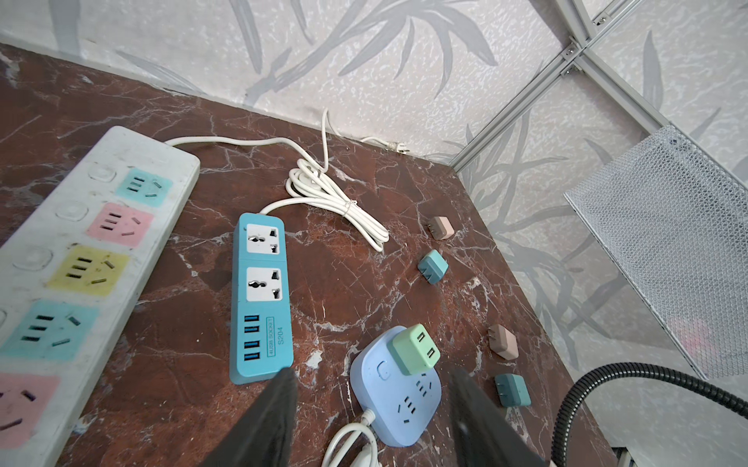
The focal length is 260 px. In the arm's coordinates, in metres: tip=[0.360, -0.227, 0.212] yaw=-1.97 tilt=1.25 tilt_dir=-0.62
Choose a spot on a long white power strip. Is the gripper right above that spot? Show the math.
Long white power strip: at (79, 257)
Spot straight below the gripper: (239, 439)
Error right in the picture ~ -0.154 m
Error up in the picture ~ 0.097 m
Picture right, in the arm's axes = (cos(yaw), sin(yaw)) = (cos(-1.97), sin(-1.97)) = (-0.389, -0.921)
Picture up, in the arm's axes = (-sin(yaw), cos(yaw)) = (0.921, -0.389)
Move = error right * picture right + error up * picture up = -0.154 * (-0.389, -0.921) + 0.097 * (0.921, -0.389) = (0.149, 0.104) m
Goal = tip + move = (0.360, -0.227) + (0.149, 0.104) = (0.509, -0.123) m
Distance to move = sqrt(0.149**2 + 0.104**2) = 0.182 m
Lined up (within 0.02 m)? 0.182 >= 0.02, so no
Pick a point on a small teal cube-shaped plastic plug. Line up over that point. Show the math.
Small teal cube-shaped plastic plug: at (510, 383)
Spot straight below the gripper: (239, 439)
Error right in the picture ~ 0.374 m
Error up in the picture ~ 0.076 m
Picture right, in the arm's axes = (cos(yaw), sin(yaw)) = (cos(-1.97), sin(-1.97)) = (-0.389, -0.921)
Picture up, in the arm's axes = (-sin(yaw), cos(yaw)) = (0.921, -0.389)
Move = error right * picture right + error up * picture up = 0.374 * (-0.389, -0.921) + 0.076 * (0.921, -0.389) = (-0.075, -0.374) m
Goal = tip + move = (0.360, -0.227) + (-0.075, -0.374) = (0.285, -0.601) m
Distance to move = sqrt((-0.075)**2 + (-0.374)**2) = 0.381 m
Already lined up (within 0.02 m)? 0.381 >= 0.02, so no
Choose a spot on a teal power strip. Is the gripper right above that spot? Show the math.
Teal power strip: at (261, 305)
Spot straight below the gripper: (239, 439)
Error right in the picture ~ -0.016 m (measured in the arm's xy plane; from this camera angle, the point appears right of the landing spot)
Error up in the picture ~ 0.095 m
Picture right, in the arm's axes = (cos(yaw), sin(yaw)) = (cos(-1.97), sin(-1.97)) = (-0.389, -0.921)
Picture up, in the arm's axes = (-sin(yaw), cos(yaw)) = (0.921, -0.389)
Move = error right * picture right + error up * picture up = -0.016 * (-0.389, -0.921) + 0.095 * (0.921, -0.389) = (0.094, -0.022) m
Goal = tip + move = (0.360, -0.227) + (0.094, -0.022) = (0.454, -0.249) m
Distance to move = sqrt(0.094**2 + (-0.022)**2) = 0.097 m
Lined up (within 0.02 m)? 0.097 >= 0.02, so no
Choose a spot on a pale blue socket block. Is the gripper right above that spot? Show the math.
Pale blue socket block: at (144, 187)
Spot straight below the gripper: (239, 439)
Error right in the picture ~ -0.148 m
Error up in the picture ~ 0.173 m
Picture right, in the arm's axes = (cos(yaw), sin(yaw)) = (cos(-1.97), sin(-1.97)) = (-0.389, -0.921)
Picture up, in the arm's axes = (-sin(yaw), cos(yaw)) = (0.921, -0.389)
Move = error right * picture right + error up * picture up = -0.148 * (-0.389, -0.921) + 0.173 * (0.921, -0.389) = (0.217, 0.069) m
Goal = tip + move = (0.360, -0.227) + (0.217, 0.069) = (0.577, -0.158) m
Distance to move = sqrt(0.217**2 + 0.069**2) = 0.228 m
Lined up (within 0.02 m)? 0.228 >= 0.02, so no
